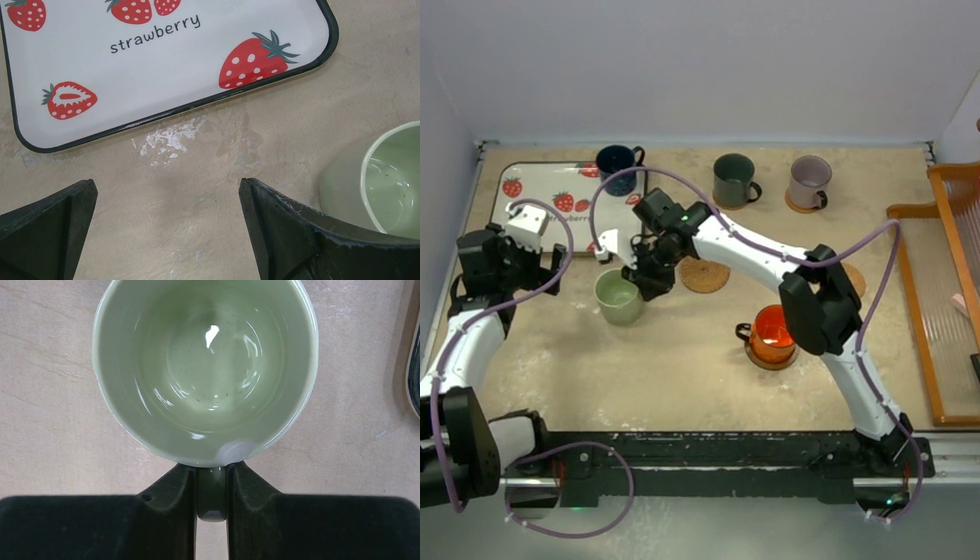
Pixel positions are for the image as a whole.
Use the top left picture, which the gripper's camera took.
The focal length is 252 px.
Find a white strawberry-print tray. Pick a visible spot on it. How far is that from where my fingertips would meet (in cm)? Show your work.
Where the fingertips would meet: at (168, 184), depth ≈ 14.8 cm
White strawberry-print tray: at (164, 76), depth ≈ 27.5 cm
Ahead = object depth − fingertip depth = 27.5 − 14.8 = 12.7 cm
Right of the fingertips ≈ -1.1 cm
Down from the fingertips ≈ -9.7 cm
Straight-line distance = √(ahead² + right² + down²) = √(12.7² + (-1.1)² + (-9.7)²) = 16.0 cm
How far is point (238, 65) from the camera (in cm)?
26.6
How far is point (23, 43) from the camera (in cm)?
30.9
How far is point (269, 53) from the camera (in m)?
0.26
